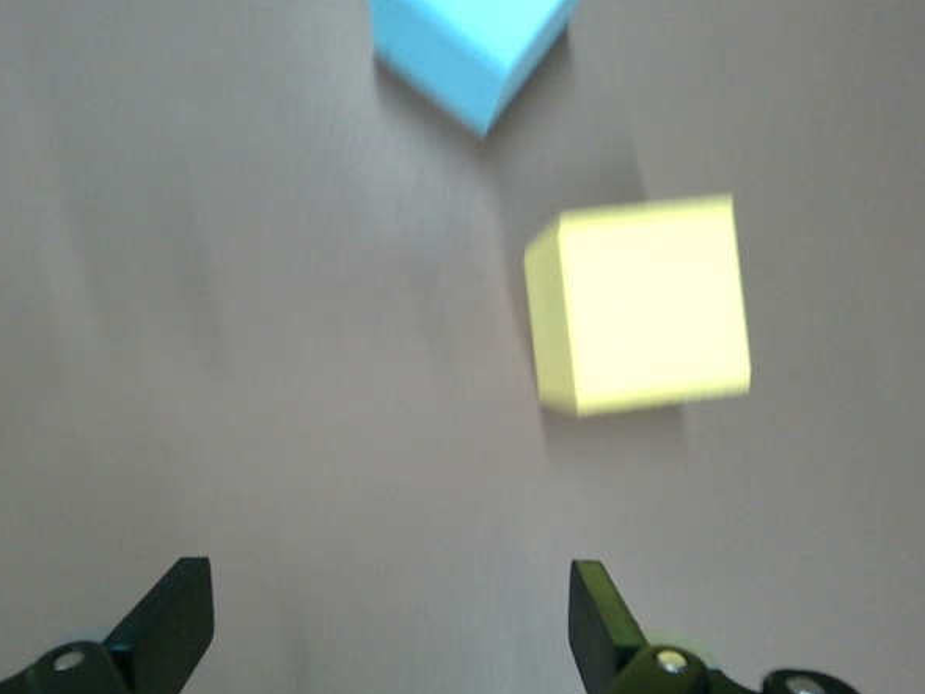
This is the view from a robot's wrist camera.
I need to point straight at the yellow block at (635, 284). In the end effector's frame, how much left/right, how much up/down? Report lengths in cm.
right by 8.1, up by 8.7
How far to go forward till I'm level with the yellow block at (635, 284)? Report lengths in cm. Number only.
5.3
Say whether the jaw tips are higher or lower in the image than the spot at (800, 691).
higher
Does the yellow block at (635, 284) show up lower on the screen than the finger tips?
no
